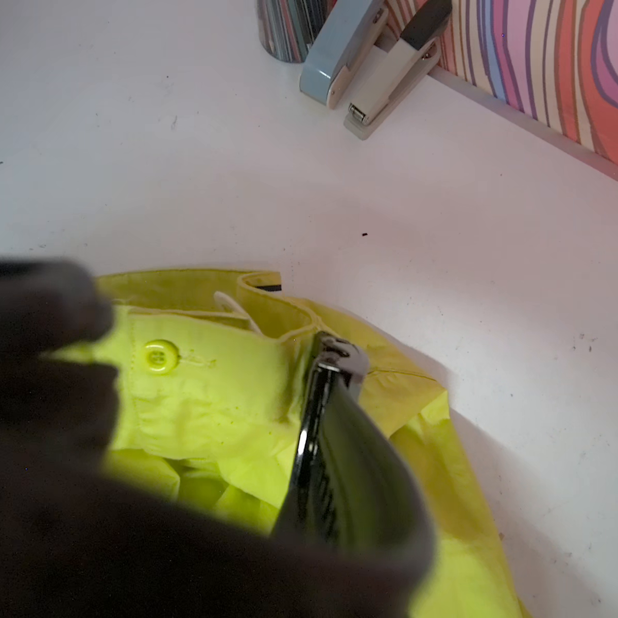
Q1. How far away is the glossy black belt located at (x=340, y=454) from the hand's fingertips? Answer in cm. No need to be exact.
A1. About 3 cm from the glossy black belt located at (x=340, y=454).

